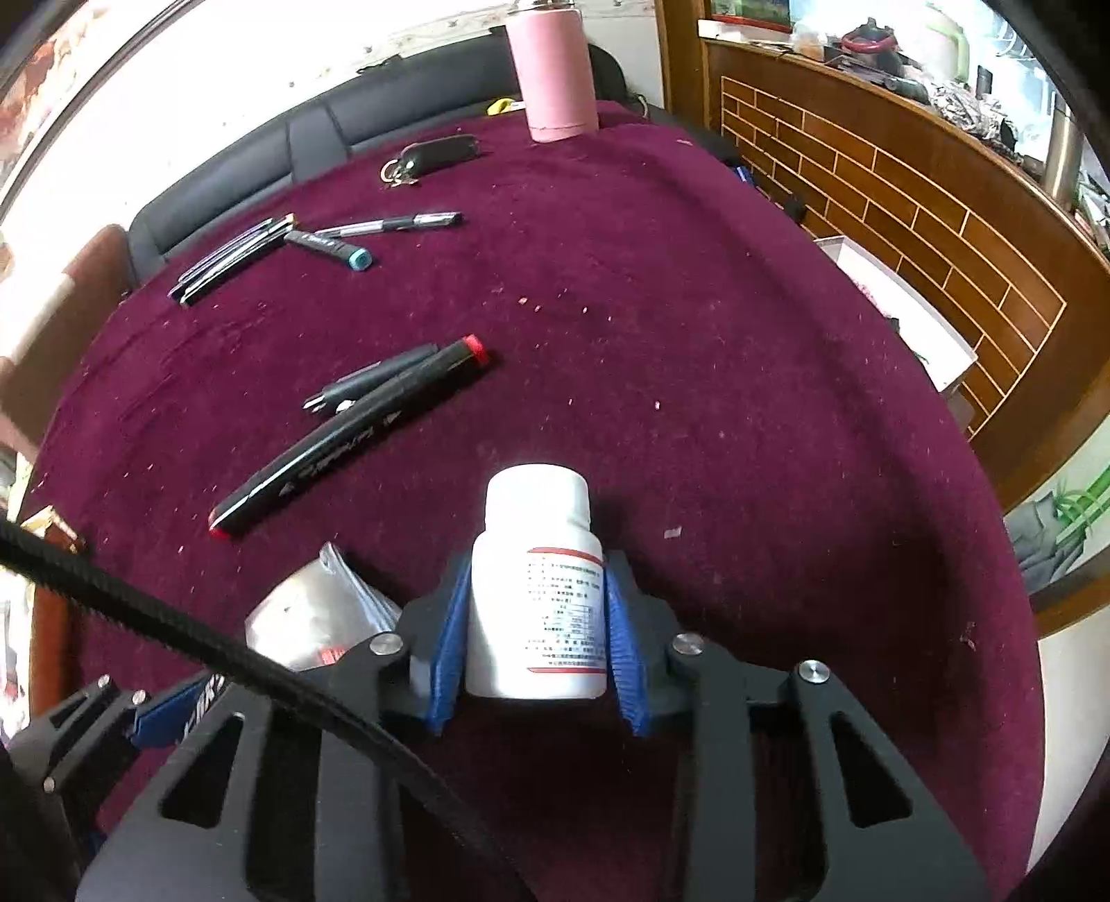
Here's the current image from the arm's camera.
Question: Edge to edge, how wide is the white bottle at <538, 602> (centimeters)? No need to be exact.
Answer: Roughly 3cm.

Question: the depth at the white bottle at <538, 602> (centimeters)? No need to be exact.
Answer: I'd say 9cm.

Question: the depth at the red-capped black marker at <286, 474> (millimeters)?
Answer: 155mm, roughly.

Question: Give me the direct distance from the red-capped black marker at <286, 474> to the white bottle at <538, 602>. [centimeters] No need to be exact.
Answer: Just about 12cm.

